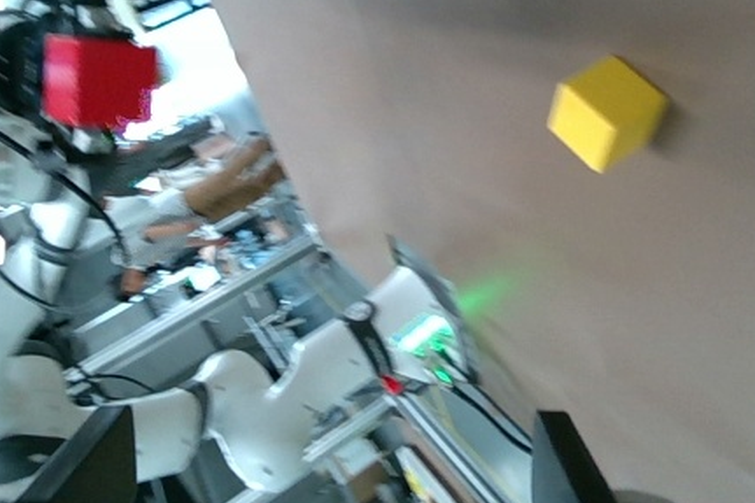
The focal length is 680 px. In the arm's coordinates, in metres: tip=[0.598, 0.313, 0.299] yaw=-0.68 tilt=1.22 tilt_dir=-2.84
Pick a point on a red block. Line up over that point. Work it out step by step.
Red block: pixel (98, 85)
Where the gripper would land: right of the image
Gap right in the image ≈ -0.279 m
Gap up in the image ≈ -0.145 m
Image right, in the arm's axes = (cos(yaw), sin(yaw)) = (cos(-0.68), sin(-0.68)) = (0.778, -0.629)
Image up, in the arm's axes = (-sin(yaw), cos(yaw)) = (0.629, 0.778)
Move = gap right * image right + gap up * image up = -0.279 * (0.778, -0.629) + (-0.145) * (0.629, 0.778) = (-0.308, 0.063) m
Goal = tip + move = (0.598, 0.313) + (-0.308, 0.063) = (0.290, 0.376) m
Length of the move = sqrt((-0.308)^2 + 0.063^2) = 0.314 m
Lined up before moving (within 0.02 m)? 0.314 >= 0.02, so no
